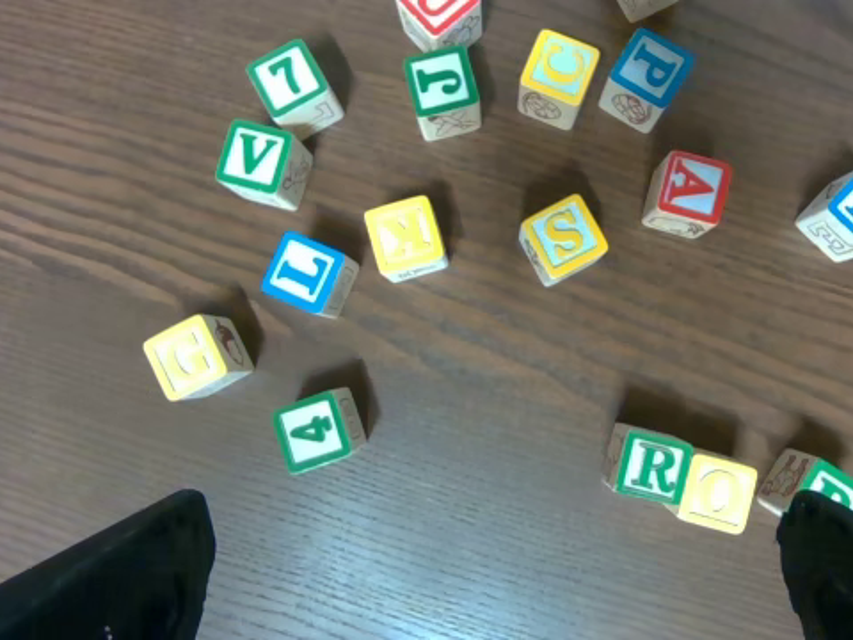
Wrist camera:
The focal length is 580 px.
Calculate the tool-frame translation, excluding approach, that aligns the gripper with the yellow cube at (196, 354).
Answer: 13.1 centimetres left / 5.4 centimetres down
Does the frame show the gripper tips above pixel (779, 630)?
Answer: yes
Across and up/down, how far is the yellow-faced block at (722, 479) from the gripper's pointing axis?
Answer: 10.1 centimetres right / 10.0 centimetres down
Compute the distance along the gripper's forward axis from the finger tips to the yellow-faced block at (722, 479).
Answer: 12.4 centimetres
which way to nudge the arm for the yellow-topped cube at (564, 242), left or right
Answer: right
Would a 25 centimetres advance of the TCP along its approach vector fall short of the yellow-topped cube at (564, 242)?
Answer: no
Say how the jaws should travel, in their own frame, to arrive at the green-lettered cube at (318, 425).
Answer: 7.5 centimetres left / 8.1 centimetres down / 13.7 centimetres forward
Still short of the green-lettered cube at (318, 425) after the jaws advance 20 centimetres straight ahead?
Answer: no
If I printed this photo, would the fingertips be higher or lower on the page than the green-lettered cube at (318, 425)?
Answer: lower
